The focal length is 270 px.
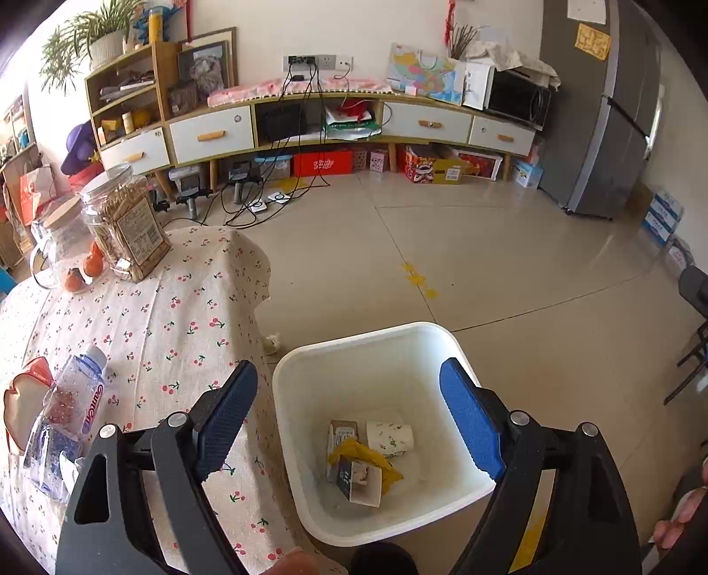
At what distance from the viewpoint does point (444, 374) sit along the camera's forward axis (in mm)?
106

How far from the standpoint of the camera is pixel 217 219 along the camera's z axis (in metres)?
0.956

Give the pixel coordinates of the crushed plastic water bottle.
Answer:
(73, 412)

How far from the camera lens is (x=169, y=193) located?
40.84 inches

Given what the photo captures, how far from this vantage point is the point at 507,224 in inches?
40.12

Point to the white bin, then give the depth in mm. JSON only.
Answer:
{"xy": [310, 358], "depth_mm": 304}

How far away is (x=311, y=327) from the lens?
25.45 inches

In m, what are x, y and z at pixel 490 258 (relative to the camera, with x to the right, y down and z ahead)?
(0.491, -0.119, 0.849)

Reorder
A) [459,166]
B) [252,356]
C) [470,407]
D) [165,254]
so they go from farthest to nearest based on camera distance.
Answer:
1. [459,166]
2. [165,254]
3. [252,356]
4. [470,407]

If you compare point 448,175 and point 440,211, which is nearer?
point 440,211

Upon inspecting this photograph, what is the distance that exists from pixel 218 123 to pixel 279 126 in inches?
10.55

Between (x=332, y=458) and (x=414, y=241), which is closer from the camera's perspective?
(x=332, y=458)

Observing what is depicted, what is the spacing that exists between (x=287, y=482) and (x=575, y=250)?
4.580ft

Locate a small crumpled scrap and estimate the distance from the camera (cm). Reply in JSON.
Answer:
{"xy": [272, 343], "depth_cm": 57.6}

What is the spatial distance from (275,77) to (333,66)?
289mm

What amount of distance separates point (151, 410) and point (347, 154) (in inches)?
49.16

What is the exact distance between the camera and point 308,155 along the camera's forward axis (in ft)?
3.697

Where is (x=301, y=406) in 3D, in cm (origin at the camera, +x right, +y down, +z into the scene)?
(-6.5, 15.5, 34.7)

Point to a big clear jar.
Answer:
(124, 225)

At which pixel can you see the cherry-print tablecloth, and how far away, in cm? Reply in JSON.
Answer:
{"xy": [186, 318], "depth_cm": 26.7}

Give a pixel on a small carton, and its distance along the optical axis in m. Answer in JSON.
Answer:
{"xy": [359, 480], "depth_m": 0.320}

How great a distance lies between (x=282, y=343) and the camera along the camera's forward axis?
2.004 ft

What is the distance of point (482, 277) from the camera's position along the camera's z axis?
0.783 m
